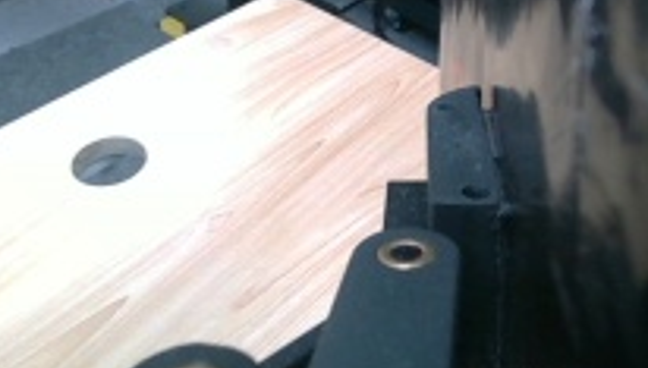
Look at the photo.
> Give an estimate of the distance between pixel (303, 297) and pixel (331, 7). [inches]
Around 56.3 in.
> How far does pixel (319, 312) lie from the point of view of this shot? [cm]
About 41.6 cm from the camera.
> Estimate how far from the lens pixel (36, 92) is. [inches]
Looks like 58.7 in.
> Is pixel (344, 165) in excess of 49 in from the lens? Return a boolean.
False
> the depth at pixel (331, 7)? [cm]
Roughly 175.4 cm.
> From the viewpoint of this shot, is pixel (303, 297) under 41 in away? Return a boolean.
True
